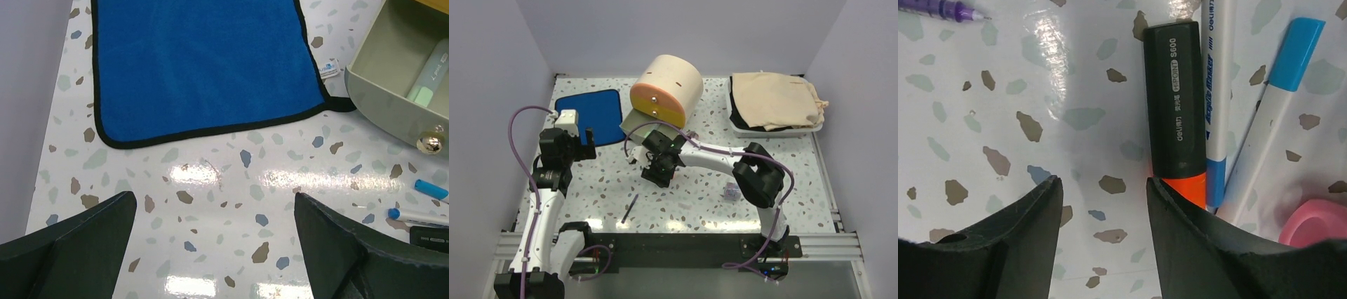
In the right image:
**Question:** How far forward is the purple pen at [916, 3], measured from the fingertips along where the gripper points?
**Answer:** 50 millimetres.

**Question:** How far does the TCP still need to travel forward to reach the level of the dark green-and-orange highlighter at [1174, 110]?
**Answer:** 21 millimetres.

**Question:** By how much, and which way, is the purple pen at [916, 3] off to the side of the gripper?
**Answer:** Left by 82 millimetres.

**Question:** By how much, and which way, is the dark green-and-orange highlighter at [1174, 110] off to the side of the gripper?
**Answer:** Right by 33 millimetres.

